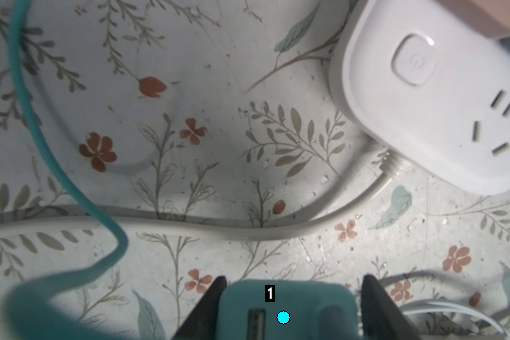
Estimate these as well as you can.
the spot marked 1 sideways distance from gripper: left by 0.2 centimeters
